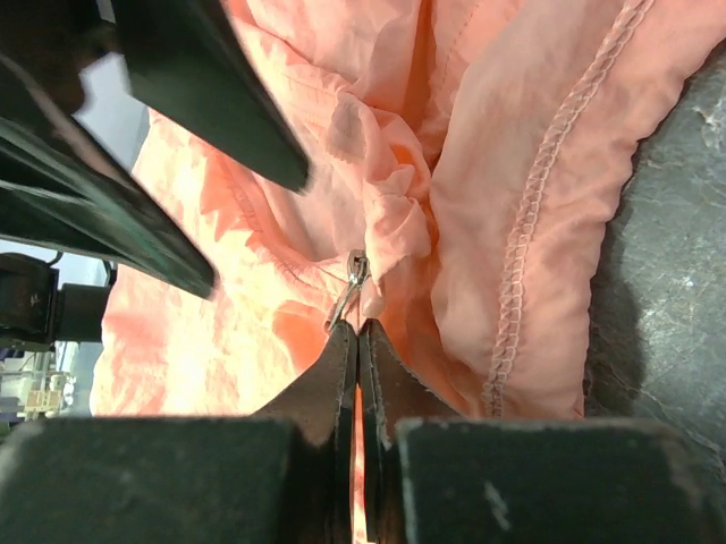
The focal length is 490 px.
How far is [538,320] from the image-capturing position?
0.370 feet

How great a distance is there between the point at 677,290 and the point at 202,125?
0.146 metres

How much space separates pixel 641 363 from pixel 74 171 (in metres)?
0.137

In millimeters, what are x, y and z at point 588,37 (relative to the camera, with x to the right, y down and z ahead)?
(50, -52, 109)

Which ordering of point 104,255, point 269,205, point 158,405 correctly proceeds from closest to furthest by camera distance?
point 104,255 → point 269,205 → point 158,405

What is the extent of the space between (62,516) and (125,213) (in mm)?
102

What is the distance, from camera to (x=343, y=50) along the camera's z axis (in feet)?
0.639

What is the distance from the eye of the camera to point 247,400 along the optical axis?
234 millimetres

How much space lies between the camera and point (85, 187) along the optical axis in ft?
0.382

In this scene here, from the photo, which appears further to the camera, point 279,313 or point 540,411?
point 279,313

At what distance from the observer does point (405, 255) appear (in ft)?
0.404

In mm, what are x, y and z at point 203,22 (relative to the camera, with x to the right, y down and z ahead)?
(-44, -68, 134)

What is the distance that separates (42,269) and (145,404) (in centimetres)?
27.0

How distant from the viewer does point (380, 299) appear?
12.8 centimetres

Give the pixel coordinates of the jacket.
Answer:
(227, 283)

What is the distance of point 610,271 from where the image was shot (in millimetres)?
119

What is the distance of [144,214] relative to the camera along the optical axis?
0.120 meters

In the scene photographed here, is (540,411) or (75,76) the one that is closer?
(540,411)
